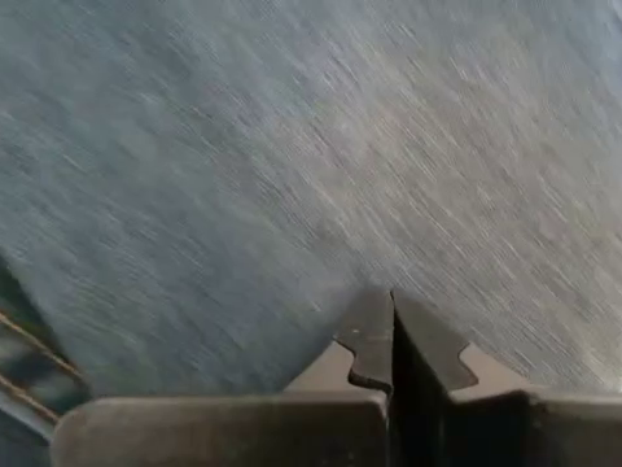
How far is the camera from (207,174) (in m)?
0.102

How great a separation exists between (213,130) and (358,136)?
0.037 meters

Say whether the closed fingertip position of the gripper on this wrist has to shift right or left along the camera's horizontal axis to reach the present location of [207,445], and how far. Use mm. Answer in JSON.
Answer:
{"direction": "left", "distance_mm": 28}

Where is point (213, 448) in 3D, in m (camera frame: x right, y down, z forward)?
(-0.008, 0.018, 0.035)

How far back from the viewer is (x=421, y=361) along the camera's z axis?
0.227 ft

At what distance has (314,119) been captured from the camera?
110mm

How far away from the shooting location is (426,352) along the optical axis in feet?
0.227

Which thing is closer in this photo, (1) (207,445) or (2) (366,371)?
(1) (207,445)

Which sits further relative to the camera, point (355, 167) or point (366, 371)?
point (355, 167)

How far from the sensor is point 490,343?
11.4cm

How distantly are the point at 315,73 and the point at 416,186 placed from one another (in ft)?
0.133

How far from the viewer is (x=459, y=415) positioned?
54 mm

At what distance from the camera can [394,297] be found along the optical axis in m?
0.098

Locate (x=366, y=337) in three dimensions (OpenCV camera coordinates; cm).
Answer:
(1.0, 1.9, 7.5)

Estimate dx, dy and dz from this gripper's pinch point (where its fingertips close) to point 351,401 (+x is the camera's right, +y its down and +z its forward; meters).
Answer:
(-0.016, -0.006, -0.075)

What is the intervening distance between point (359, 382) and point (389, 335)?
0.018m

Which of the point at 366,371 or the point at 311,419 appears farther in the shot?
the point at 366,371

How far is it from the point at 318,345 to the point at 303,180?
41mm

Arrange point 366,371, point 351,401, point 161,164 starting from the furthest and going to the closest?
point 161,164, point 366,371, point 351,401

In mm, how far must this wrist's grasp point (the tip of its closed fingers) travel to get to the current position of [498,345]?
36

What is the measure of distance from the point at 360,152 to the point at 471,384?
70mm

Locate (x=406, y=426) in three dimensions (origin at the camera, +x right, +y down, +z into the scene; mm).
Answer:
(19, 37, 80)

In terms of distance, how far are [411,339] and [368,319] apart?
0.033 ft

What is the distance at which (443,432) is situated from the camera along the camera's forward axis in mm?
61

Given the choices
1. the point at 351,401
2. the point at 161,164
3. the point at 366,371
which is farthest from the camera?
the point at 161,164

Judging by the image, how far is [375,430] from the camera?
3.4 centimetres
